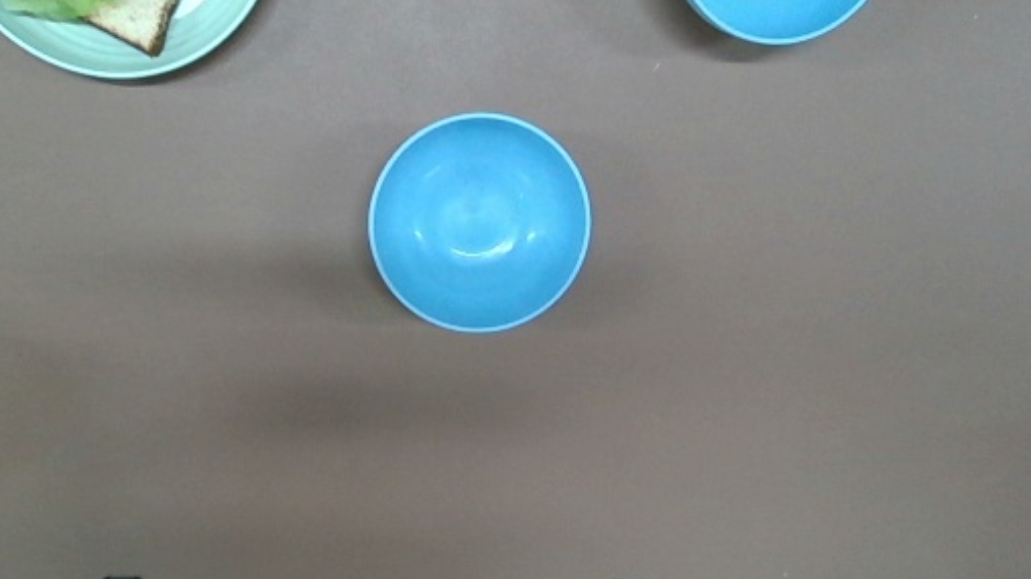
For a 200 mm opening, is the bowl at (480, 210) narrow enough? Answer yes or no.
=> yes
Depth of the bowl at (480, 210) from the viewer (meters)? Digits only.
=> 0.516
